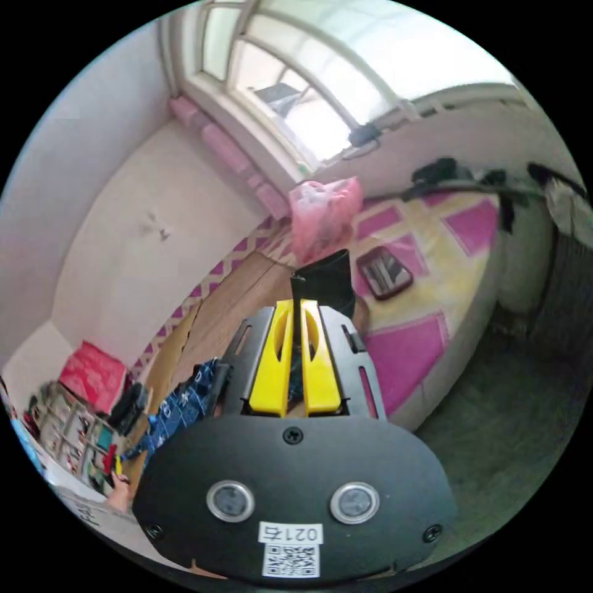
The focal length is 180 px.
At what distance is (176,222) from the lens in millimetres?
1800

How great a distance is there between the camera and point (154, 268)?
191.1 centimetres

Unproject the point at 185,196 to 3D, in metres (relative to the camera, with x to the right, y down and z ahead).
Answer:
(-1.456, -1.382, 1.714)

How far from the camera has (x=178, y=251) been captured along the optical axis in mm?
1963

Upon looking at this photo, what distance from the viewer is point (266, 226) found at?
2.256 meters

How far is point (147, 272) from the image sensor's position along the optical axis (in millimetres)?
1888

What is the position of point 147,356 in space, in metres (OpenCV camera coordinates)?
(-2.607, 0.881, 2.273)

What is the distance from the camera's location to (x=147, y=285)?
1953 mm

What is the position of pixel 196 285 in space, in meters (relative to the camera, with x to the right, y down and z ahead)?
(-1.452, -0.268, 2.228)

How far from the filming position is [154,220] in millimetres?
1667

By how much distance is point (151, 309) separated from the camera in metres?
2.089

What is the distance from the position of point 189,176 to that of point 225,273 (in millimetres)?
1419

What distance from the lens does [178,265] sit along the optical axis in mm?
2035
